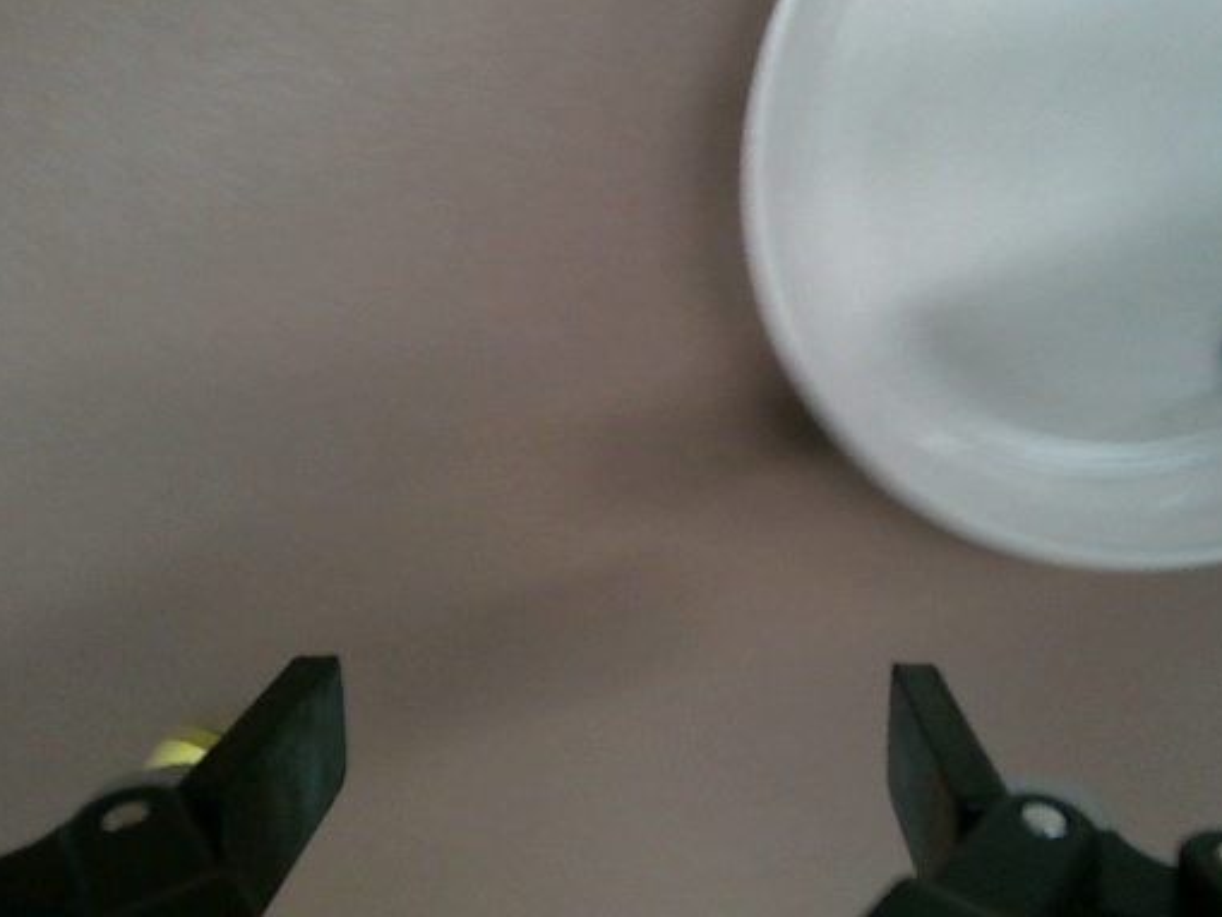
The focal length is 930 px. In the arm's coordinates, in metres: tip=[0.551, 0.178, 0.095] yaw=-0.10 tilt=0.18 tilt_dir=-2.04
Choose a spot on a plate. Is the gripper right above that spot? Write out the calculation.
Plate: at (1107, 27)
Spot straight below the gripper: (665, 461)
Offset right in the picture ≈ 0.104 m
Offset up in the picture ≈ 0.114 m
Picture right, in the arm's axes = (cos(yaw), sin(yaw)) = (cos(-0.10), sin(-0.10)) = (0.995, -0.100)
Picture up, in the arm's axes = (-sin(yaw), cos(yaw)) = (0.100, 0.995)
Move = offset right × picture right + offset up × picture up = 0.104 × (0.995, -0.100) + 0.114 × (0.100, 0.995) = (0.115, 0.103) m
New position = tip + move = (0.551, 0.178) + (0.115, 0.103) = (0.666, 0.281) m
Distance to move = √(0.115² + 0.103²) = 0.154 m
Lined up (within 0.02 m)? 0.154 ≥ 0.02, so no
